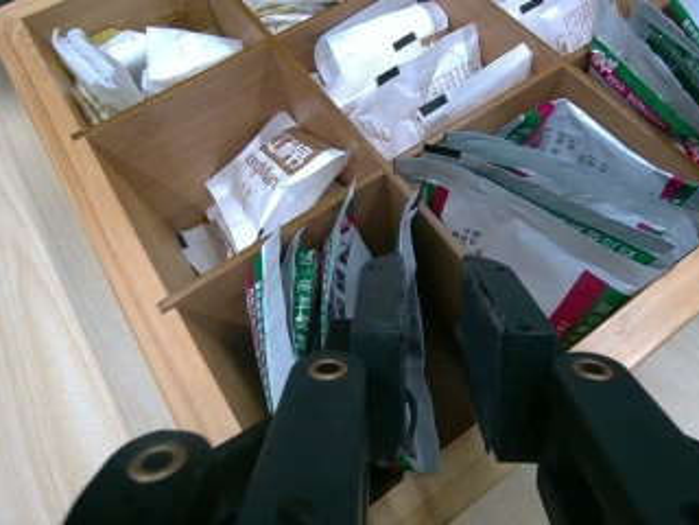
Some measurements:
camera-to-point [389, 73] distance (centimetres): 16.1
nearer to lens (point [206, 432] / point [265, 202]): point [206, 432]
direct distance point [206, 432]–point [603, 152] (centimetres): 13.1
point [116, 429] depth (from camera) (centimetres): 18.9
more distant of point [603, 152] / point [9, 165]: point [9, 165]
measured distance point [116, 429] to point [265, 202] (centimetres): 10.9
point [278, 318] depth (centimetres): 10.9
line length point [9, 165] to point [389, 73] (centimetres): 20.6
